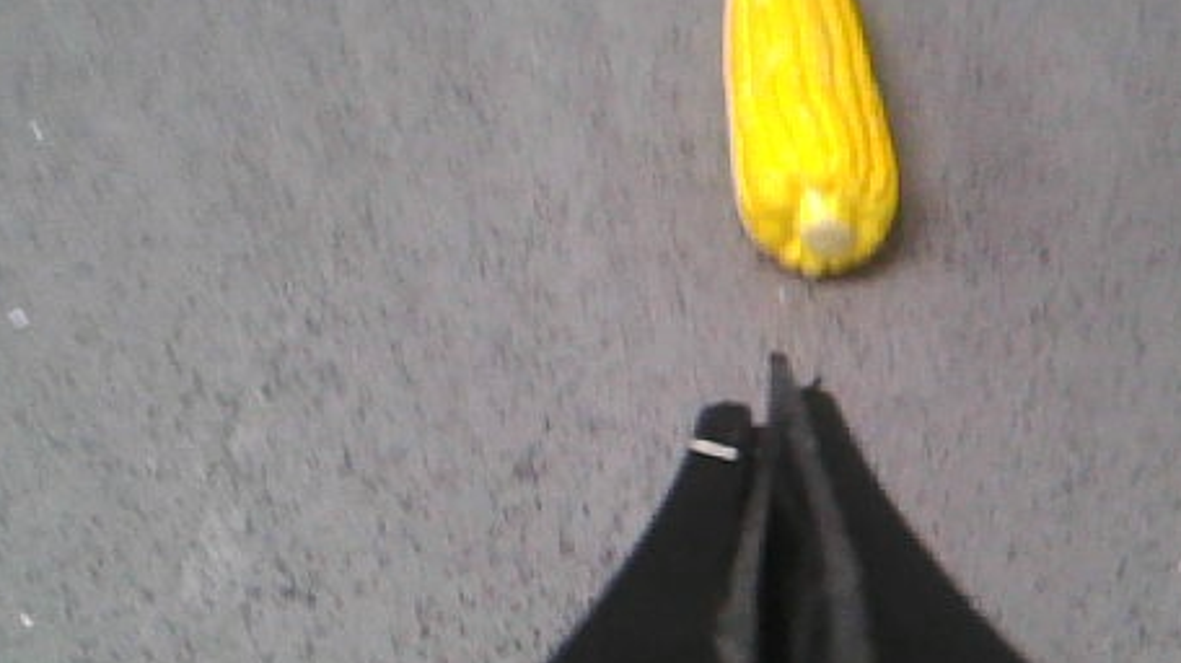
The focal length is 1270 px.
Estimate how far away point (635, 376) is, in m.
0.368
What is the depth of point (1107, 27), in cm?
47.7
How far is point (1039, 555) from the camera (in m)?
0.324
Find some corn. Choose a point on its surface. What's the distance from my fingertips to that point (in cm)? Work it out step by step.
Where the fingertips would meet: at (783, 498), depth: about 11.7 cm
Corn: at (814, 159), depth: about 36.9 cm
Ahead = object depth - fingertip depth = 36.9 - 11.7 = 25.2 cm
Right of the fingertips: about 1.6 cm
Down from the fingertips: about -2.9 cm
Total distance = sqrt(ahead^2 + right^2 + down^2) = sqrt(25.2^2 + 1.6^2 + (-2.9)^2) = 25.4 cm
